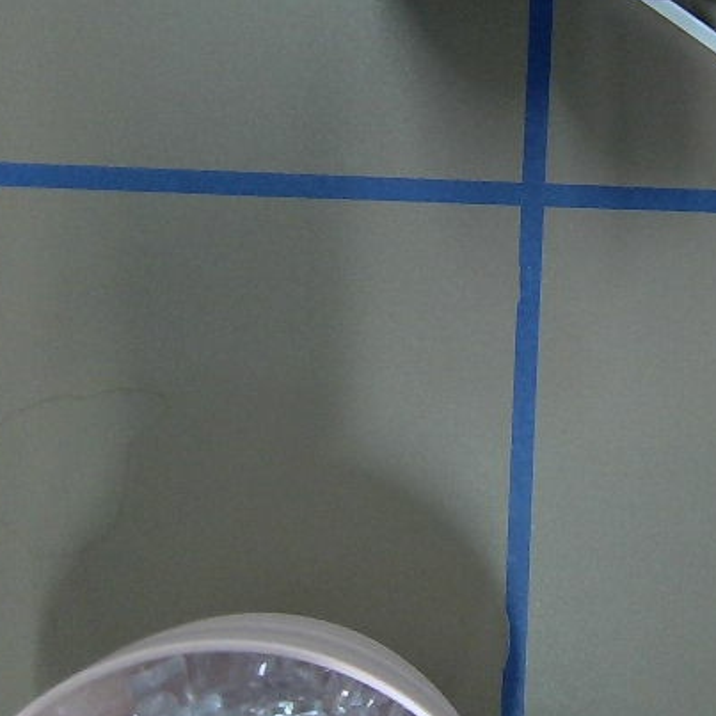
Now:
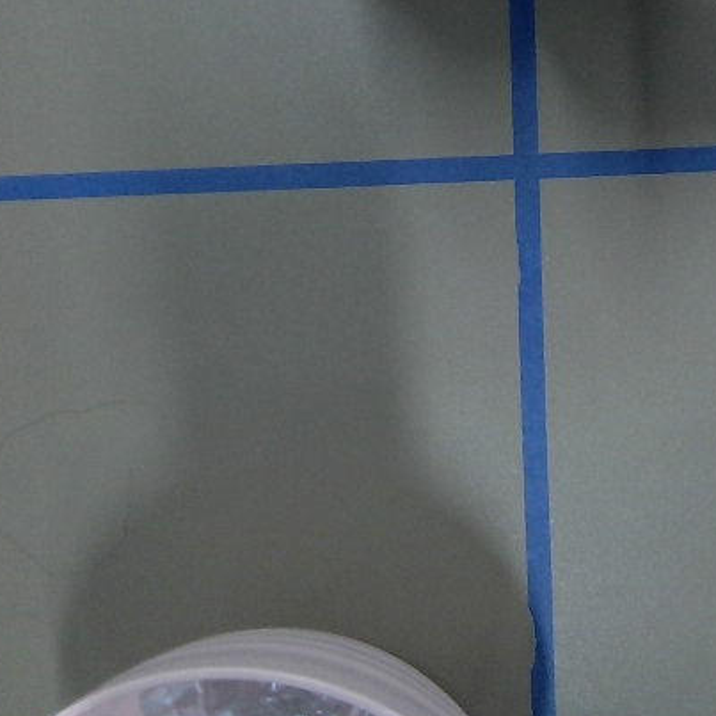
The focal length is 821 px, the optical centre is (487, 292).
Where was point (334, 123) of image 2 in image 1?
[357, 140]
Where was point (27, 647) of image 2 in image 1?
[7, 627]
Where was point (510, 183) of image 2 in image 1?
[517, 209]
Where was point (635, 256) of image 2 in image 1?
[626, 284]
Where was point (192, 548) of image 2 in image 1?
[184, 536]
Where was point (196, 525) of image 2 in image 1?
[190, 513]
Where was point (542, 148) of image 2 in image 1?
[549, 179]
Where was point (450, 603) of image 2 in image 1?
[431, 601]
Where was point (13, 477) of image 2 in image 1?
[10, 456]
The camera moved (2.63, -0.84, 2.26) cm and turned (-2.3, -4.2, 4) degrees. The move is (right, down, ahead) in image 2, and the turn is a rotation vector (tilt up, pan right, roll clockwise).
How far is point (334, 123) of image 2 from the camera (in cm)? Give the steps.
Same point in image 1: (357, 140)
Lens distortion: small
Without the rotation = (357, 140) rotated by (2.3, 4.2, -4) degrees = (406, 115)
Disparity in x = 406 - 334 = 72 px
Pixels from centre = 406 - 487 = -81 px
Depth = (focal length * move right - pixels from centre * move ahead) / disparity = (821 * 2.63 - (-81) * 2.26) / 72 = (2159.23 - (-183.06)) / 72 = 2342.29 / 72 = 32.5 cm
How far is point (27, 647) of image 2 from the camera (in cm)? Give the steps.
Same point in image 1: (7, 627)
Lens distortion: small
Without the rotation = (7, 627) rotated by (2.3, 4.2, -4) degrees = (113, 606)
Disparity in x = 113 - 27 = 86 px
Pixels from centre = 113 - 487 = -374 px
Depth = (focal length * move right - pixels from centre * move ahead) / disparity = (821 * 2.63 - (-374) * 2.26) / 86 = (2159.23 - (-845.24)) / 86 = 3004.47 / 86 = 34.9 cm
